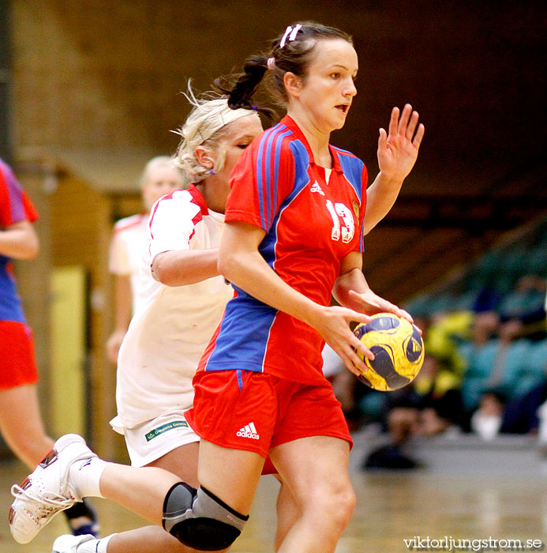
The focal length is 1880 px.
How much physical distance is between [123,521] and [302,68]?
5810 mm

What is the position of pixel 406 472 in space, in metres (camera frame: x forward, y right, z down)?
(17.03, 1.20, 1.77)

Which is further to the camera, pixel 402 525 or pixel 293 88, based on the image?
pixel 402 525

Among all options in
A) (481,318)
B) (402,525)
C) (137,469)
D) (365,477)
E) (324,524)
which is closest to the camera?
(324,524)

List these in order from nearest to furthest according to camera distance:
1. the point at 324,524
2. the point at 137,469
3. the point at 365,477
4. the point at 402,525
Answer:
the point at 324,524 < the point at 137,469 < the point at 402,525 < the point at 365,477

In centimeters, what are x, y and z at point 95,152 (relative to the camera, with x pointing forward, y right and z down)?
(2181, -206, -144)

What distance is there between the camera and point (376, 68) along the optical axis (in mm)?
22891

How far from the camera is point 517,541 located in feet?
27.9

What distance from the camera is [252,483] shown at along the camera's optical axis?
4867mm

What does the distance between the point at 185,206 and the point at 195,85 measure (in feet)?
56.1

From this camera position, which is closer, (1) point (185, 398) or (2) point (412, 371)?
(2) point (412, 371)

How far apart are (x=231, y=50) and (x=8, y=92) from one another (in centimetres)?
274

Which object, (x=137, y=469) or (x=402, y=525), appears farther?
(x=402, y=525)

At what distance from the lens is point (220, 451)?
480 cm

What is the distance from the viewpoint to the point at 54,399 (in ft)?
82.2

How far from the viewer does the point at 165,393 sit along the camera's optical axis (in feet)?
19.1

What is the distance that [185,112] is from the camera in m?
22.5

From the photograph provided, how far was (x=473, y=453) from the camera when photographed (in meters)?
17.0

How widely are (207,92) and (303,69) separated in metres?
1.53

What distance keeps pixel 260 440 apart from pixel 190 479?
82 centimetres

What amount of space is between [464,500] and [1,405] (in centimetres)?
560

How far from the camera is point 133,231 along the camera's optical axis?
34.9ft

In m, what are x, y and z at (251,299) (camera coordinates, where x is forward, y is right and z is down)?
(4.95, -0.06, 0.06)
